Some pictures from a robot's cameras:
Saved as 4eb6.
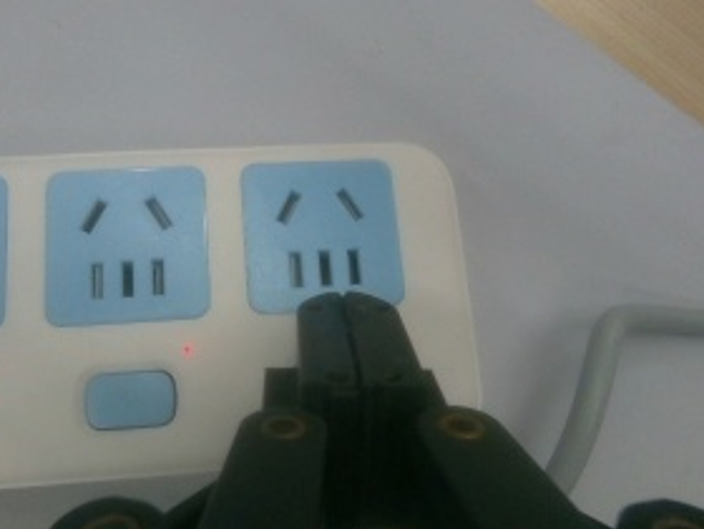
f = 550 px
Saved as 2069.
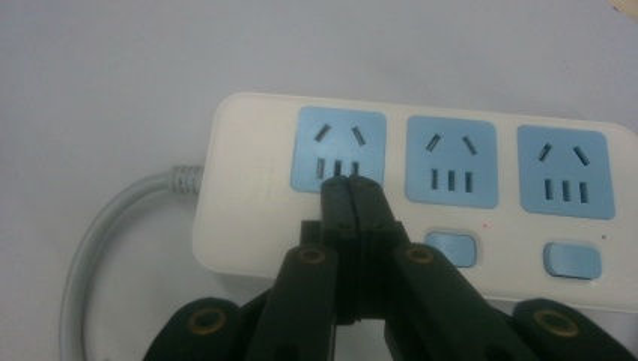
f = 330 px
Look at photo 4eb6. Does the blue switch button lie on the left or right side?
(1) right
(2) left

(2)

